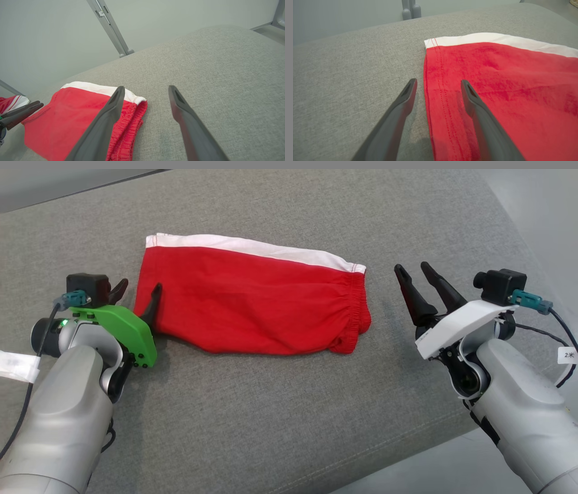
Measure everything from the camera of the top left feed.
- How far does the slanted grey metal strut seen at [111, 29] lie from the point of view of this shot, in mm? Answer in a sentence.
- The slanted grey metal strut seen at [111, 29] lies at roughly 598 mm from the camera.
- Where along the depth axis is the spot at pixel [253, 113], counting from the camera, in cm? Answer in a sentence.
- In camera coordinates, the spot at pixel [253, 113] has a depth of 13.2 cm.
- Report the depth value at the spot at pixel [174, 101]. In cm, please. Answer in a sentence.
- The distance between the lens and the spot at pixel [174, 101] is 8.6 cm.
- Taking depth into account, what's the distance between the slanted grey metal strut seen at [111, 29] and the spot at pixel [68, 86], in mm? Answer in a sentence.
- The 3D distance between the slanted grey metal strut seen at [111, 29] and the spot at pixel [68, 86] comes to 424 mm.
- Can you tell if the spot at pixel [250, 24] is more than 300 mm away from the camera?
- yes
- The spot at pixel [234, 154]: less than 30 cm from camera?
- yes
